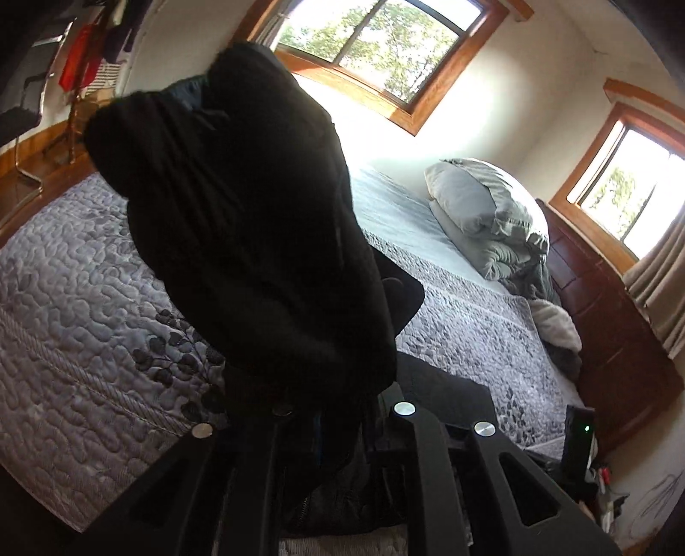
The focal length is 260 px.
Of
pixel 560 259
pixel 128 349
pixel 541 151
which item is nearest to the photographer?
pixel 128 349

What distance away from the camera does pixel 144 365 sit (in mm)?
187

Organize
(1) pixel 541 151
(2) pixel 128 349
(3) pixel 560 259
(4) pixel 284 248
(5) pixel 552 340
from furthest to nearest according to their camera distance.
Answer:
(1) pixel 541 151
(3) pixel 560 259
(5) pixel 552 340
(2) pixel 128 349
(4) pixel 284 248

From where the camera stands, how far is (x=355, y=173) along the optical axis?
1.161m

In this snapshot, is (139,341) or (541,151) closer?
(139,341)

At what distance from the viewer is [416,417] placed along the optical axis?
0.231ft

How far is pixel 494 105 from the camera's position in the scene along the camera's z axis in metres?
1.518

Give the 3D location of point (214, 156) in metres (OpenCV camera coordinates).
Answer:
(-0.033, -0.035, 0.056)

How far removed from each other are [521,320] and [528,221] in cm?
47.9

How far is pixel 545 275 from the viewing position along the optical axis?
113.8cm

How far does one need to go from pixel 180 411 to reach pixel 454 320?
1.953 feet

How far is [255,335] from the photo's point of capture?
0.224 feet

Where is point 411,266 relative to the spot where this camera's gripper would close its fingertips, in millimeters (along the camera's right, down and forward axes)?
(190, -105, 572)

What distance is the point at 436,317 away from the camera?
566 millimetres

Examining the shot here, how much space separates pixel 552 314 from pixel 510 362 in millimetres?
596

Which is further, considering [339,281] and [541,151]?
[541,151]

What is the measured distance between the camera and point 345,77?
1.594 m

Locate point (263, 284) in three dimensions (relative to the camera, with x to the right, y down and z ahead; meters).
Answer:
(-0.021, -0.002, 0.068)

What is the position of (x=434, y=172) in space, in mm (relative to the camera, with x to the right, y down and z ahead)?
(590, -763, 1478)

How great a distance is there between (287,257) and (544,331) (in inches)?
51.15

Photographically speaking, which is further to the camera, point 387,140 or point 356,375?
point 387,140

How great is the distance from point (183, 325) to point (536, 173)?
261.2 cm

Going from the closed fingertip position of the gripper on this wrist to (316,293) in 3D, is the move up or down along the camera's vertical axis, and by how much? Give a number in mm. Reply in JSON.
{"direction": "up", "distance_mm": 34}

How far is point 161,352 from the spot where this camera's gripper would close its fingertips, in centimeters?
19.3

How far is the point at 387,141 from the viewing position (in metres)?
1.772

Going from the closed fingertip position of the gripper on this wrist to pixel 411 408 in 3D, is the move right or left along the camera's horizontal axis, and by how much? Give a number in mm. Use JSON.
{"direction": "right", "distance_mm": 22}

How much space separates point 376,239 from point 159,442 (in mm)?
658
